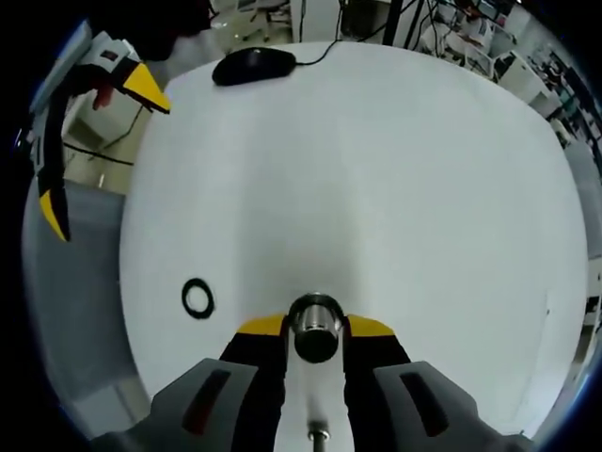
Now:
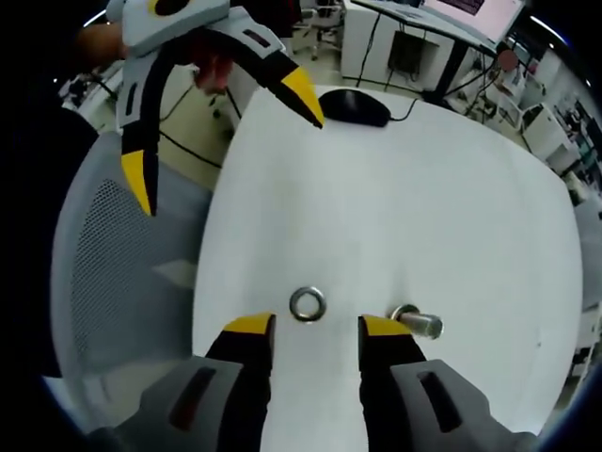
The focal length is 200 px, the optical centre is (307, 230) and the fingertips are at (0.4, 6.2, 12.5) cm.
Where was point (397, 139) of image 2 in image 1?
[307, 86]
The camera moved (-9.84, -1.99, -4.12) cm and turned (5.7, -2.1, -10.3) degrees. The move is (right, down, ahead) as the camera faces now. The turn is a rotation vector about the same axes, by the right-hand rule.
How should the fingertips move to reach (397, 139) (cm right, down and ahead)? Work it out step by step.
Same point in image 1: (307, 86)
Lens distortion: too large to triangulate
Depth by eye ≈ 24.6 cm
Right of the camera ≈ 12.9 cm
Down from the camera ≈ -13.1 cm
Offset = (right, down, depth) − fingertips = (12.9, -13.1, 24.6) − (0.4, 6.2, 12.5) = (12.5, -19.3, 12.1) cm
Between the fingers? no
